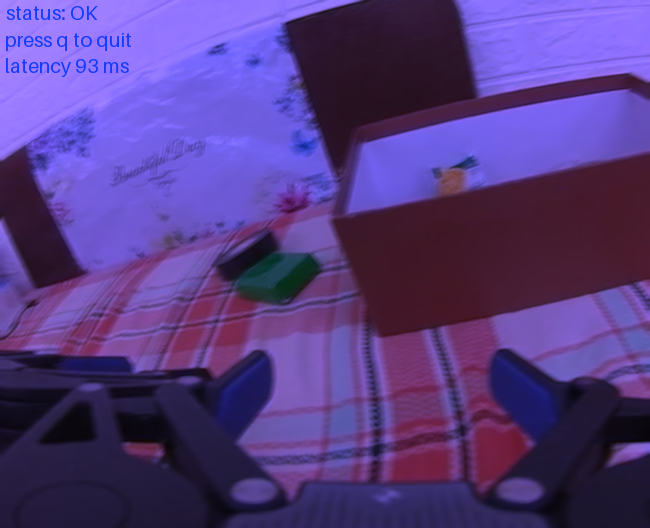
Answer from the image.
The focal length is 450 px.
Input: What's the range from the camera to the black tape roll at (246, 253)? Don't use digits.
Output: Forty-three centimetres.
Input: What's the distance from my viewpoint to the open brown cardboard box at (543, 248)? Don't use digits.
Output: Twenty-five centimetres.
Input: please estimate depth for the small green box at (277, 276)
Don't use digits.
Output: Thirty-nine centimetres.
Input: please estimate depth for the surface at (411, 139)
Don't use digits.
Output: Thirty-nine centimetres.
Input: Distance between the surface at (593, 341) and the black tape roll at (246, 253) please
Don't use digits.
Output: Thirty-two centimetres.
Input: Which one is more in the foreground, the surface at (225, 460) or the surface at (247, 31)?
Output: The surface at (225, 460).
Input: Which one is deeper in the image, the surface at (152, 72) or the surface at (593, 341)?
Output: The surface at (152, 72).
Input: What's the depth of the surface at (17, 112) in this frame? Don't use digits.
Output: Fifty-eight centimetres.
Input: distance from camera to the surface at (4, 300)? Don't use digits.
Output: Sixty centimetres.
